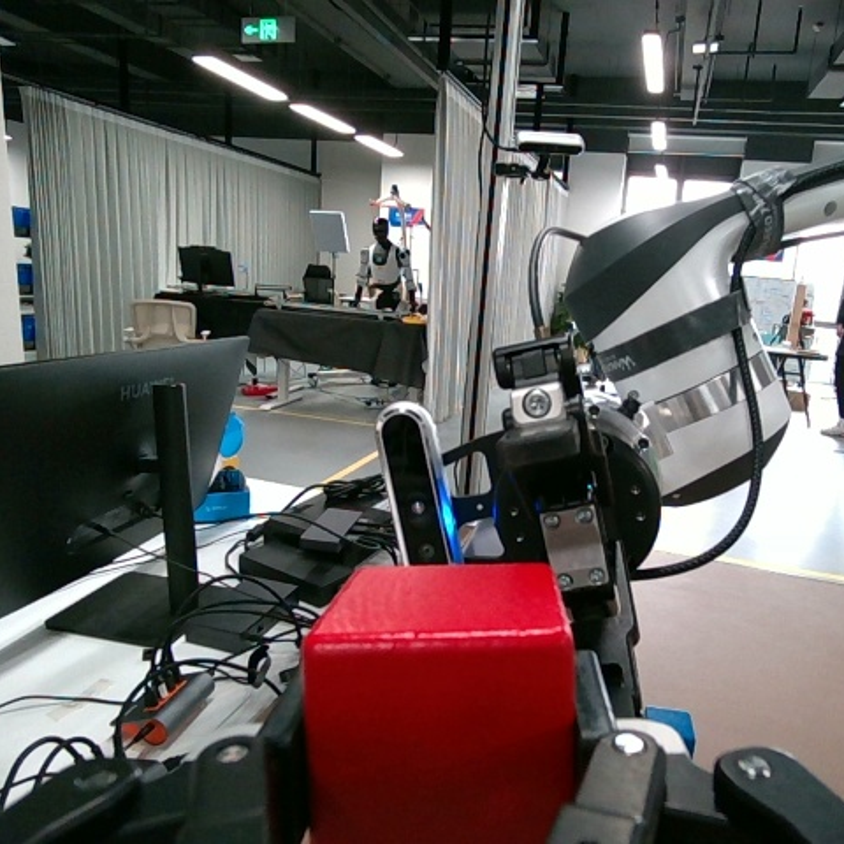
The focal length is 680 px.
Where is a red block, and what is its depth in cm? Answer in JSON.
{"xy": [440, 667], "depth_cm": 12.6}
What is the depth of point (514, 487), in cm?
32.5
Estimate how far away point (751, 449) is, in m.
0.392
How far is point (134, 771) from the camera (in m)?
0.111
